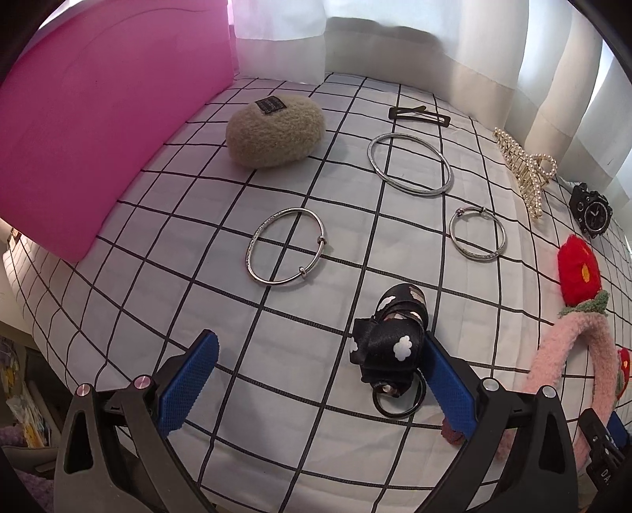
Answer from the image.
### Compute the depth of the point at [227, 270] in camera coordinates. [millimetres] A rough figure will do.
135 mm.

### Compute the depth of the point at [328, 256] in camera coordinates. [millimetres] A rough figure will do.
138 mm.

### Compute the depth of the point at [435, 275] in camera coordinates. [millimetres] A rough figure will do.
132 mm.

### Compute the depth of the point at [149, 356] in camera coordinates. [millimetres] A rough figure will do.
111 mm.

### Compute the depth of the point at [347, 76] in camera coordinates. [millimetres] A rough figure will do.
247 mm.

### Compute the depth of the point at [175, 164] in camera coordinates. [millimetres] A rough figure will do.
178 mm.

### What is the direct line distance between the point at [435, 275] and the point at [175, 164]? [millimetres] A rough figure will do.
224 mm.

